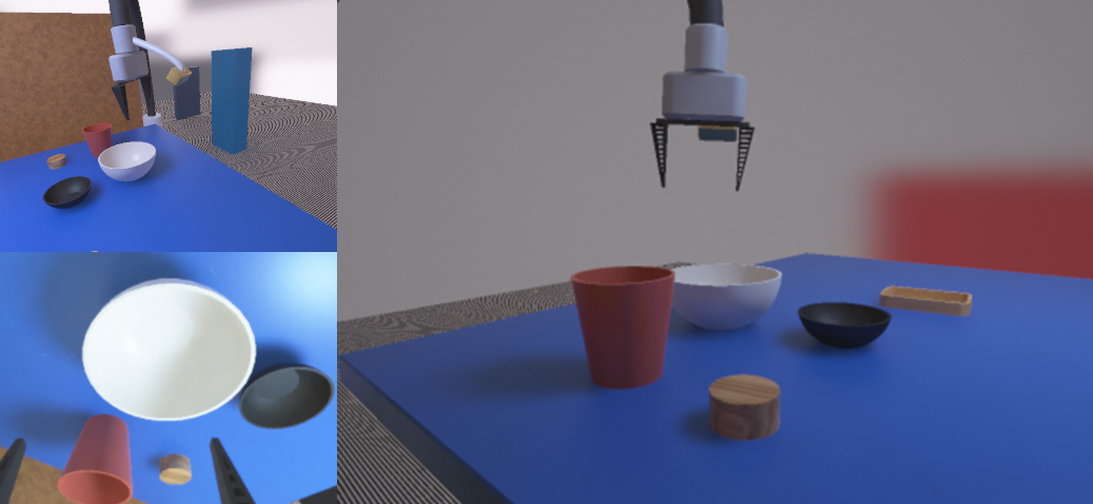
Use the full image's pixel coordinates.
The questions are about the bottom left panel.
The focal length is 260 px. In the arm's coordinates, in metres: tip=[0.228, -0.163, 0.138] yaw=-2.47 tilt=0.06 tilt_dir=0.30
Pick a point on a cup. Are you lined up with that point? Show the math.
Cup: pixel (102, 456)
Spot straight below the gripper: (137, 303)
Error right in the picture ≈ -0.037 m
Error up in the picture ≈ -0.157 m
Picture right, in the arm's axes = (cos(yaw), sin(yaw)) = (cos(-2.47), sin(-2.47)) = (-0.783, -0.622)
Picture up, in the arm's axes = (-sin(yaw), cos(yaw)) = (0.622, -0.783)
Move = error right × picture right + error up × picture up = -0.037 × (-0.783, -0.622) + (-0.157) × (0.622, -0.783) = (-0.069, 0.146) m
New position = tip + move = (0.228, -0.163) + (-0.069, 0.146) = (0.159, -0.017) m
Distance to move = √((-0.069)² + 0.146²) = 0.161 m
Lined up (within 0.02 m)? 0.161 ≥ 0.02, so no
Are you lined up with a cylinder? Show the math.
Cylinder: pixel (175, 469)
Spot straight below the gripper: (137, 303)
Error right in the picture ≈ 0.056 m
Error up in the picture ≈ -0.255 m
Picture right, in the arm's axes = (cos(yaw), sin(yaw)) = (cos(-2.47), sin(-2.47)) = (-0.783, -0.622)
Picture up, in the arm's axes = (-sin(yaw), cos(yaw)) = (0.622, -0.783)
Move = error right × picture right + error up × picture up = 0.056 × (-0.783, -0.622) + (-0.255) × (0.622, -0.783) = (-0.202, 0.165) m
New position = tip + move = (0.228, -0.163) + (-0.202, 0.165) = (0.026, 0.002) m
Distance to move = √((-0.202)² + 0.165²) = 0.261 m
Lined up (within 0.02 m)? 0.261 ≥ 0.02, so no
